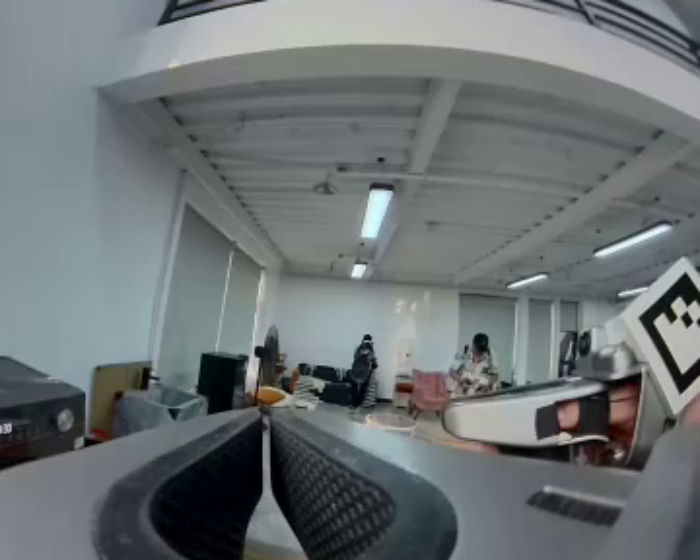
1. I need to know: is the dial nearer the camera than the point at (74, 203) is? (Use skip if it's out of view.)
yes
